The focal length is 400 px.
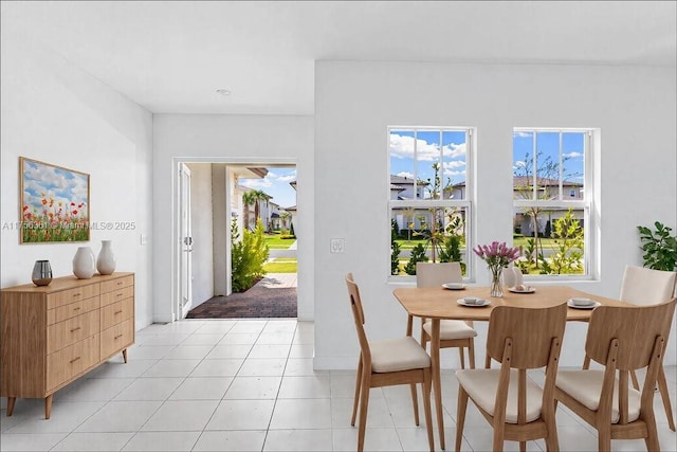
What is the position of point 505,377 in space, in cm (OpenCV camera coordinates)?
(73, 66, 174)

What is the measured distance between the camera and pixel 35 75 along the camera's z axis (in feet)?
10.2

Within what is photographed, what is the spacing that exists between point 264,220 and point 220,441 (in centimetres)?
1171

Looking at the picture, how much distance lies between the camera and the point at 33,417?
2.66 metres

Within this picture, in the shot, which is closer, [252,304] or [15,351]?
[15,351]

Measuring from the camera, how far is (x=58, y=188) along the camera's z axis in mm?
3387

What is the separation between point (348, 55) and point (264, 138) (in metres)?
2.08

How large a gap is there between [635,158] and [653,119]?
0.41 meters

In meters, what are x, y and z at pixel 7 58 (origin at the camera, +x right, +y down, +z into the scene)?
(-2.36, -1.19, 2.83)

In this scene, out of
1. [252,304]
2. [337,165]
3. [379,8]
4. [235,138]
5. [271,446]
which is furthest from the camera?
[252,304]

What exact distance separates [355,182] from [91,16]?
233 centimetres

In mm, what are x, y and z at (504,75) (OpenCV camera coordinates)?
(1529, -1387, 3668)

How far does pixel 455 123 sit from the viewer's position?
3.65 m

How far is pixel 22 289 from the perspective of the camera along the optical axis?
8.87 feet

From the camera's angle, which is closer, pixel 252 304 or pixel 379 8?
pixel 379 8

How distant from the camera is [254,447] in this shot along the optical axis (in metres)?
2.29

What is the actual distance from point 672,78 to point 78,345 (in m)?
5.60

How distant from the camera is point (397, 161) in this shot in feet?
12.5

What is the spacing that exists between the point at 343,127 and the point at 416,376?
223cm

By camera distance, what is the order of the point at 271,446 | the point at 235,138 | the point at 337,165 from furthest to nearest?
the point at 235,138, the point at 337,165, the point at 271,446

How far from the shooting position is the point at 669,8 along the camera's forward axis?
8.99ft

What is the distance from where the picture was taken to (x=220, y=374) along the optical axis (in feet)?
11.2

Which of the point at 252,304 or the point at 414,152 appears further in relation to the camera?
the point at 252,304
